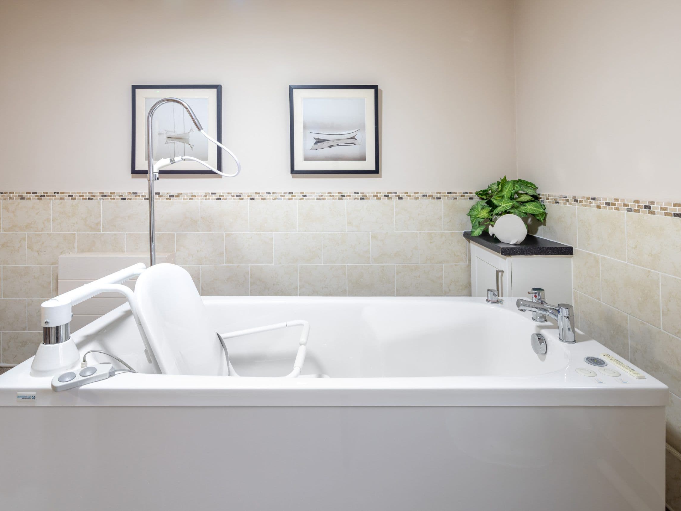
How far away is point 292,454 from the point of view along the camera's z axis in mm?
1063

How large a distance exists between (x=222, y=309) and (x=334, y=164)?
117 centimetres

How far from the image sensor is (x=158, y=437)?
3.51ft

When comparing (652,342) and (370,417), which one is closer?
(370,417)

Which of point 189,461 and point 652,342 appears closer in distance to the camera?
point 189,461

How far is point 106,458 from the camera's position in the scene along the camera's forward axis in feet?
3.50

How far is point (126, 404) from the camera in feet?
3.51

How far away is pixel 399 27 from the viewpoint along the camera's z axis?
107 inches

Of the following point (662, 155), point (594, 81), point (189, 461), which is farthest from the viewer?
point (594, 81)

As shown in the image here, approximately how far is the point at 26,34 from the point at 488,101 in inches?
115

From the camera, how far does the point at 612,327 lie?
183 centimetres

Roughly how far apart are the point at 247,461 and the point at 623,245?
5.34ft

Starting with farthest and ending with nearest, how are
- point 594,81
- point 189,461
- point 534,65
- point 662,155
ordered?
1. point 534,65
2. point 594,81
3. point 662,155
4. point 189,461

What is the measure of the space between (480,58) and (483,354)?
1.88 m

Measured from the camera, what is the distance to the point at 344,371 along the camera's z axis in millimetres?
2074

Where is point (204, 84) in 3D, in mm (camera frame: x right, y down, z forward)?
(-848, -1060, 2690)

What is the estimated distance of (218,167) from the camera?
272cm

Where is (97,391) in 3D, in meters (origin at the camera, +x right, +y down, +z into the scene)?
(-0.60, 0.33, 1.06)

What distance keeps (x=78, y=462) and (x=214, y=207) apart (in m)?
1.88

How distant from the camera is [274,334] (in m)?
2.08

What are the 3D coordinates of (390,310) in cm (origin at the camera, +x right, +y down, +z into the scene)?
(24, 26, 207)

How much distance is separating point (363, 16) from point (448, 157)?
1.02 meters

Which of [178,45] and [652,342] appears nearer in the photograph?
[652,342]
